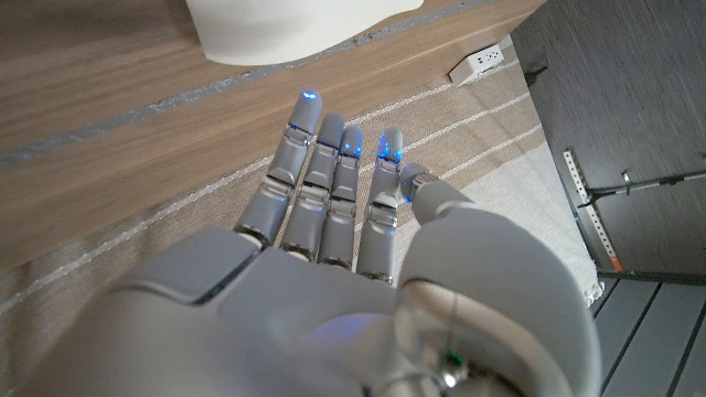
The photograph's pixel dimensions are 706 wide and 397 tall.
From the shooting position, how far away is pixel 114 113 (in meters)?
0.208

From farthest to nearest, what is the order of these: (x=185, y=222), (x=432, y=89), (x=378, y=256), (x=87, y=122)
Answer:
1. (x=432, y=89)
2. (x=185, y=222)
3. (x=87, y=122)
4. (x=378, y=256)

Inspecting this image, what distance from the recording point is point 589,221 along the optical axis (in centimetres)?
131.3

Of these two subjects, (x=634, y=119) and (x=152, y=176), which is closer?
(x=152, y=176)

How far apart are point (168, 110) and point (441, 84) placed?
684mm

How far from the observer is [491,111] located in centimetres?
78.3

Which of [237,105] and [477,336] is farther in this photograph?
[237,105]

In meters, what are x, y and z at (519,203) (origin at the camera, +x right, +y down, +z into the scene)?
(0.514, -0.012, 0.784)

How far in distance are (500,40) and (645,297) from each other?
160.6 cm

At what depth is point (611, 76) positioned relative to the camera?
3.132 ft

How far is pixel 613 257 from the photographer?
1363 mm

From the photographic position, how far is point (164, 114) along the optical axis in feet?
0.794

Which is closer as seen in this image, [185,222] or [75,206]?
[75,206]

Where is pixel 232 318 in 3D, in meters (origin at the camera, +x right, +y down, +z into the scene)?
(-0.028, 0.023, 0.056)

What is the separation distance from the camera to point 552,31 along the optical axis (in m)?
1.000

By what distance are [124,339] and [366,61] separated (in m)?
0.406

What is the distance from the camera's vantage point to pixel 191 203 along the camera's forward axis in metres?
0.465

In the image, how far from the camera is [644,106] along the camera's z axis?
94.6 centimetres

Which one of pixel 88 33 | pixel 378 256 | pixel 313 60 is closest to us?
pixel 378 256

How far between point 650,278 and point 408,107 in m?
1.679

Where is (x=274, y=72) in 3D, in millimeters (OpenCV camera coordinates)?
(-93, -139, 275)

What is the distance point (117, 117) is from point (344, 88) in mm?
304

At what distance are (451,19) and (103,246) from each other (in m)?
0.678
